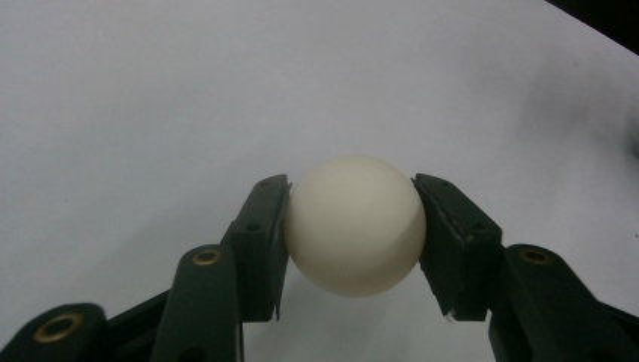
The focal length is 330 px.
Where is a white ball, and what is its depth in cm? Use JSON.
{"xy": [356, 217], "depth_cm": 7.0}
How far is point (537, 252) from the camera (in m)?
0.062
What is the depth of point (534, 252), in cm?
6.2
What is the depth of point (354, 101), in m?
0.205
